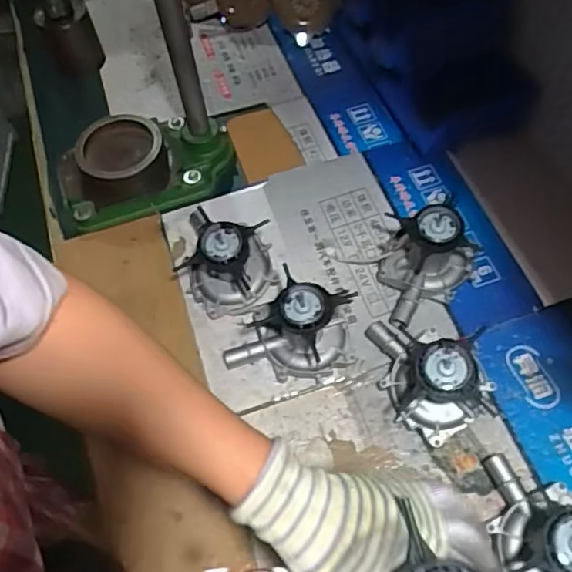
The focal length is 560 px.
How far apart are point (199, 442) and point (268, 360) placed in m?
0.35

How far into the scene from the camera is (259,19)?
1.01 metres

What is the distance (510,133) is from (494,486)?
1.608 ft

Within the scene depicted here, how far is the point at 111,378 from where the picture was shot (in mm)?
343

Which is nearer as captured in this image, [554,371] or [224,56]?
[554,371]

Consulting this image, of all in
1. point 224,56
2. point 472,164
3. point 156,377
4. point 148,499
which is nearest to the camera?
point 156,377

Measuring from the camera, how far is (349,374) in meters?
0.70

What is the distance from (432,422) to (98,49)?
0.60 meters

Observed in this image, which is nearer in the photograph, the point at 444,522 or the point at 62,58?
the point at 444,522

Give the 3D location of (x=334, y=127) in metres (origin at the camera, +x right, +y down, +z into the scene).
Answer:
(0.077, -0.254, 0.899)

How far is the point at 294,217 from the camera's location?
0.82 meters

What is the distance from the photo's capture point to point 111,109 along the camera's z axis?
37.86 inches

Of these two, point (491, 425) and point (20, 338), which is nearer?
point (20, 338)

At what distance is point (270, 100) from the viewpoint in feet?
3.11

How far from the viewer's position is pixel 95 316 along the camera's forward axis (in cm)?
35.0

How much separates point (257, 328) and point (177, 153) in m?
0.33

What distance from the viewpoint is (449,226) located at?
0.67 metres

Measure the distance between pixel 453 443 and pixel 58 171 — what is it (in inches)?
26.48

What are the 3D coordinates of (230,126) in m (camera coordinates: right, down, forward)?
(-0.090, -0.261, 0.912)

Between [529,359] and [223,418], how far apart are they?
47.8cm

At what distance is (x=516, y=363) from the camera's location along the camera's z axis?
0.69 m

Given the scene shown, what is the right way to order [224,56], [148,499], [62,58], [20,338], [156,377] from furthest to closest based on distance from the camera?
[224,56]
[62,58]
[148,499]
[156,377]
[20,338]

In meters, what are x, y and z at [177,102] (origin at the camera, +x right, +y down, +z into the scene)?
(-0.185, -0.314, 0.956)
